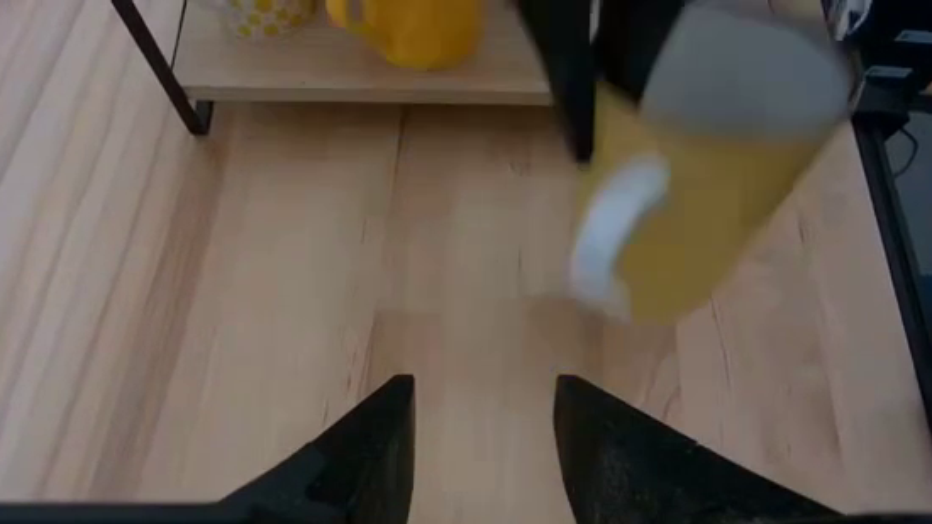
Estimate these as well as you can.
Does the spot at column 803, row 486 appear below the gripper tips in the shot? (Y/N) Y.
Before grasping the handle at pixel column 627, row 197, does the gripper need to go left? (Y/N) N.
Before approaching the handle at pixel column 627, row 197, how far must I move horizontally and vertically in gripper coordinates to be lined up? Right: 5.3 cm / up: 2.7 cm.
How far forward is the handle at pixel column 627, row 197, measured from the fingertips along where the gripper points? 9.6 cm.
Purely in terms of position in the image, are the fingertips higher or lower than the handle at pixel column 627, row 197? Lower.
